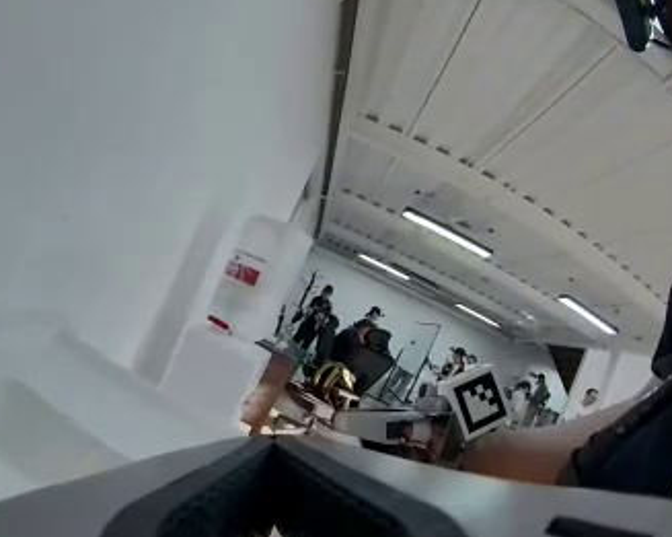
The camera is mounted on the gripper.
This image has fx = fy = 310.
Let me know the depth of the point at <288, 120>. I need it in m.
1.65 m
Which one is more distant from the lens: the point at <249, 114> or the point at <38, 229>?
the point at <249, 114>
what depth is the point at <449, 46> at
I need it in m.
1.79 m
